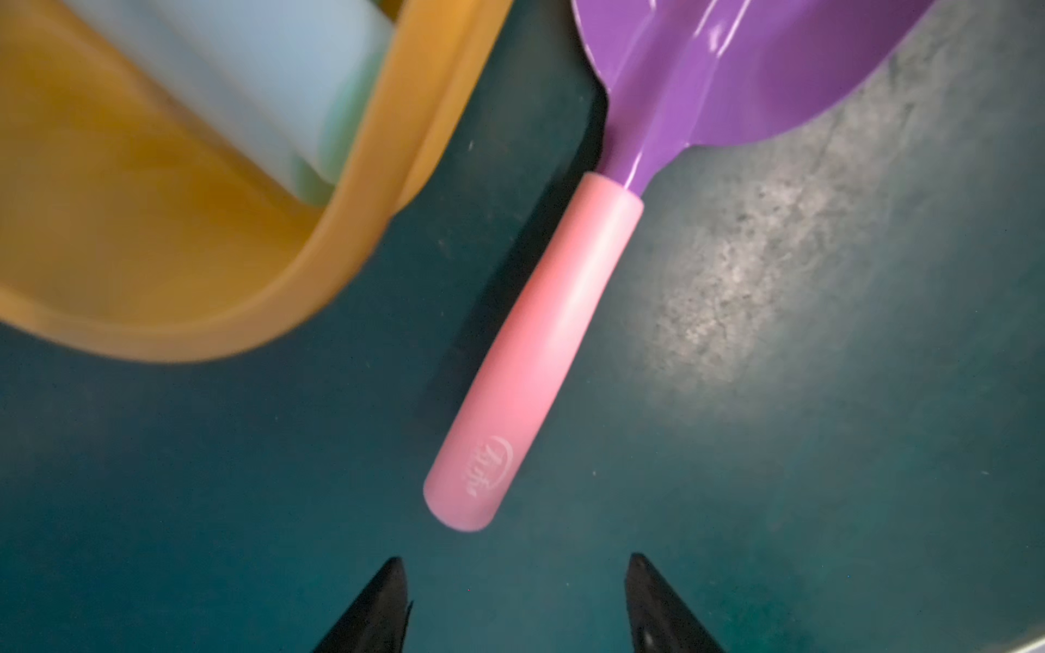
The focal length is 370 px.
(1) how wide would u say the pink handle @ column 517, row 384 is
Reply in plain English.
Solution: About 2.0 centimetres, judging by the image.
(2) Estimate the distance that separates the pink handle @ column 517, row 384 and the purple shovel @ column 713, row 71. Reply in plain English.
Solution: 8.1 centimetres
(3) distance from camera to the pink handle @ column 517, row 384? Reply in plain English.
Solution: Its depth is about 9.4 centimetres.
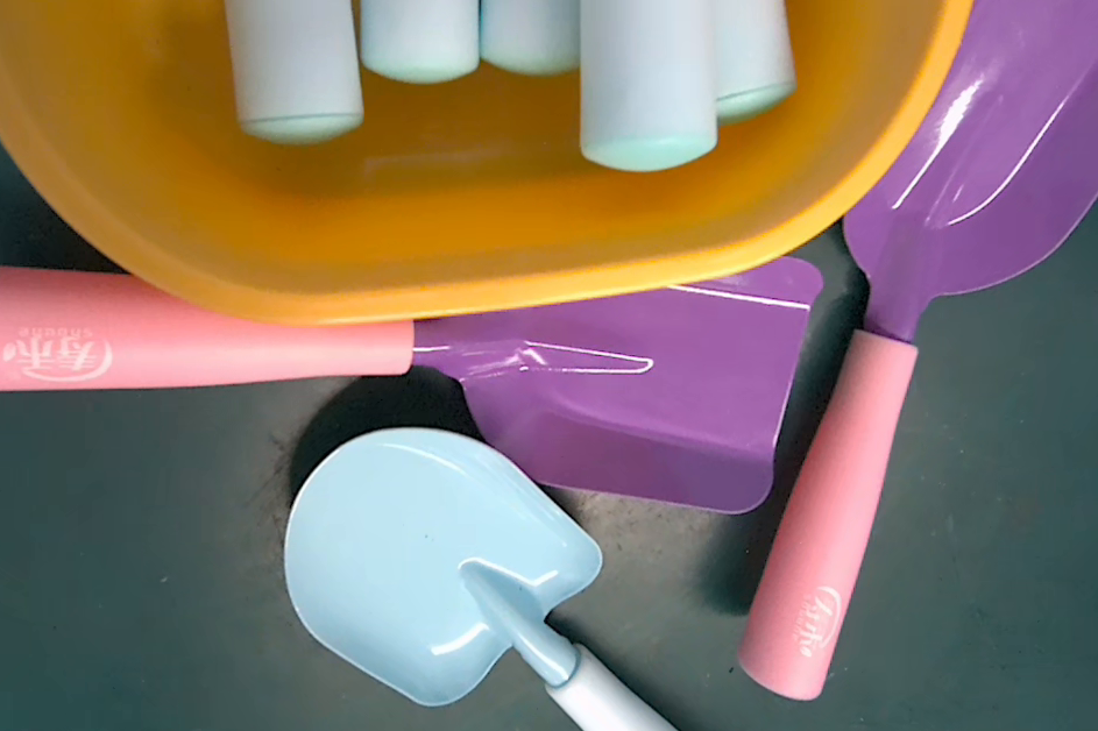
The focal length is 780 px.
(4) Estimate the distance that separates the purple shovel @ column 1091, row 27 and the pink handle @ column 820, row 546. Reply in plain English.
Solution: 14.7 centimetres
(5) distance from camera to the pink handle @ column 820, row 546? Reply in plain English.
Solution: Its depth is about 23.1 centimetres.
